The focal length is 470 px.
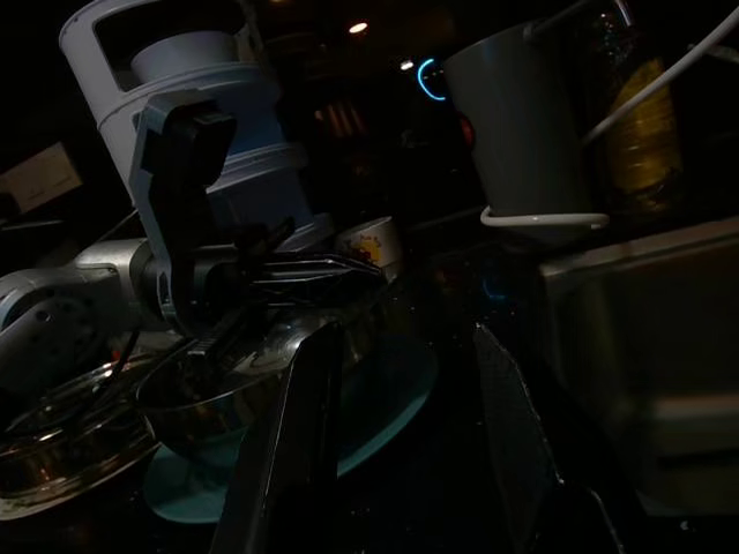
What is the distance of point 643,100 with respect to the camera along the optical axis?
1.639ft

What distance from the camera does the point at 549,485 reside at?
6.6 centimetres

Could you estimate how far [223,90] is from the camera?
0.54 meters

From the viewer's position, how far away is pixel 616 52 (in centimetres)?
50.5

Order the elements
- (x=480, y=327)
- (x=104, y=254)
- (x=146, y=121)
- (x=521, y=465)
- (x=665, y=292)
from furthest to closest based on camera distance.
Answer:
(x=665, y=292), (x=104, y=254), (x=146, y=121), (x=480, y=327), (x=521, y=465)

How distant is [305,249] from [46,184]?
0.62m

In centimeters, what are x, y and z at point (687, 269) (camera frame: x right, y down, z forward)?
(33.1, 0.1, 47.9)

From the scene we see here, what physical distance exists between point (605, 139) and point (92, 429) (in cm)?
59.0

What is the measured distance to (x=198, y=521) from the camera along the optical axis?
0.25 m

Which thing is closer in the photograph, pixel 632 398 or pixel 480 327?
pixel 480 327

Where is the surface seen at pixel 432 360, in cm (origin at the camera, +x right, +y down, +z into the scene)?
(4.5, 6.2, 31.9)

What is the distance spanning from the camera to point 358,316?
0.912ft

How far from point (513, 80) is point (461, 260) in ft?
0.77

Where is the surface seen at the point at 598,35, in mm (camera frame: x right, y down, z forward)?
(250, -250, 501)

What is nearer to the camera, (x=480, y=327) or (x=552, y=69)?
(x=480, y=327)

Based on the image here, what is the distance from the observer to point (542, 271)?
0.53 meters

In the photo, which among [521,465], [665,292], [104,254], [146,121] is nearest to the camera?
[521,465]

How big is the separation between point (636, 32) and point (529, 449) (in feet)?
1.84

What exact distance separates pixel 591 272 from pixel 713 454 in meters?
0.20

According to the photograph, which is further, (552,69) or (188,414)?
(552,69)

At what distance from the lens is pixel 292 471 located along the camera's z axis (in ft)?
0.22

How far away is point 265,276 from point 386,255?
1.300 feet

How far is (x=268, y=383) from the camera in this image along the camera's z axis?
0.24 m
